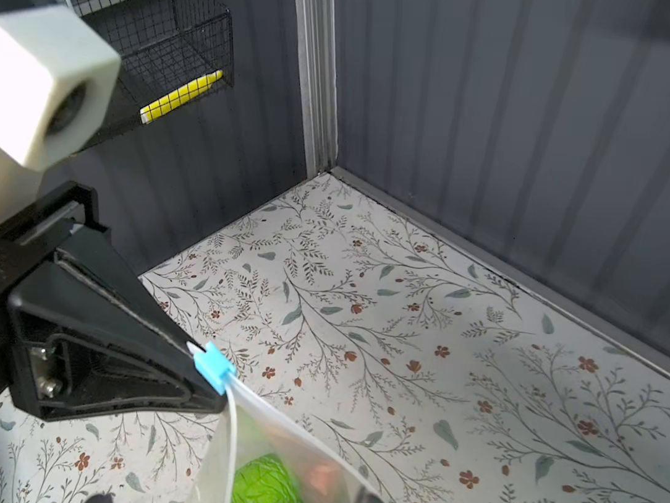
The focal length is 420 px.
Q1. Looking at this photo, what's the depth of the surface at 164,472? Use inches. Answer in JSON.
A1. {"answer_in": 16.8}

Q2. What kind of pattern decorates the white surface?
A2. It has a pattern of branching stems, leaves and small reddish-brown flowers.

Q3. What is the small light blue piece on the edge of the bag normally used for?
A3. Opening and closing the bag

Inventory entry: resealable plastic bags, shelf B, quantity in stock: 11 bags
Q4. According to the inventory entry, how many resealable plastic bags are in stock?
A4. There are 11 bags in stock.

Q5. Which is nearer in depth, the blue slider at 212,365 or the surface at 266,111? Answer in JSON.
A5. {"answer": "blue slider at 212,365"}

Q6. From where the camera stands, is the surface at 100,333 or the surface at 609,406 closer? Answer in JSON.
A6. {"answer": "surface at 100,333"}

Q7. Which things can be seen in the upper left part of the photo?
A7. A black wire basket, a yellow stick-like object and a white device

